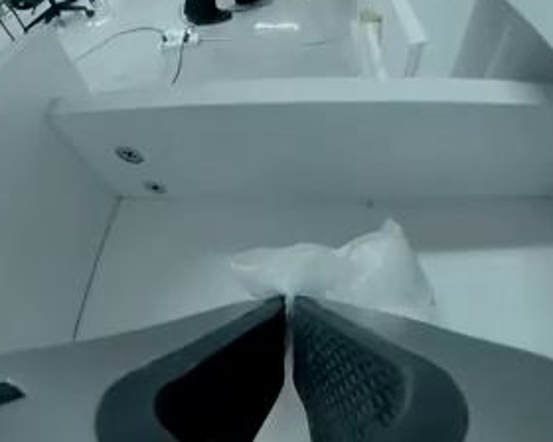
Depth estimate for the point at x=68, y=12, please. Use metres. 1.802 metres from the camera.
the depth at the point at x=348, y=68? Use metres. The point at x=348, y=68 sits about 1.170 metres away.
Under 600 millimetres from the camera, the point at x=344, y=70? No
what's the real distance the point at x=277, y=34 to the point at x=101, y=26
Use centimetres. It comes to 129.3 centimetres.
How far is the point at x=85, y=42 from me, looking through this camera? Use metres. 1.526 metres.
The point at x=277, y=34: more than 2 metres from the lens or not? No
